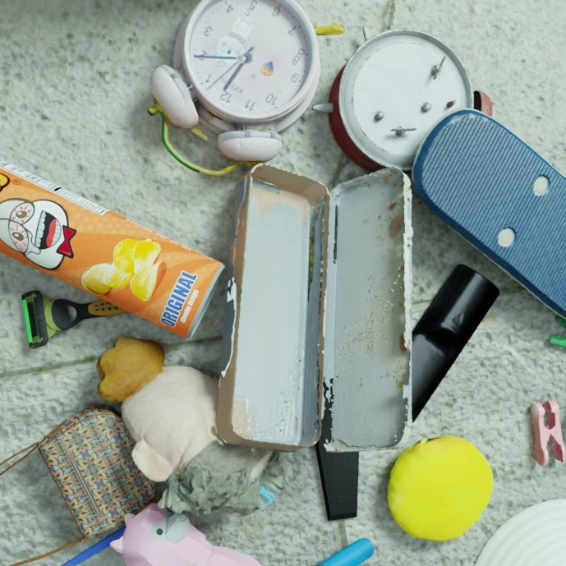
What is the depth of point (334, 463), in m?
0.635
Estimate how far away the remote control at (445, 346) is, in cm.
64.5
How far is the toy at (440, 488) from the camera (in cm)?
64.3
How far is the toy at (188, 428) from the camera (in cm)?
57.7
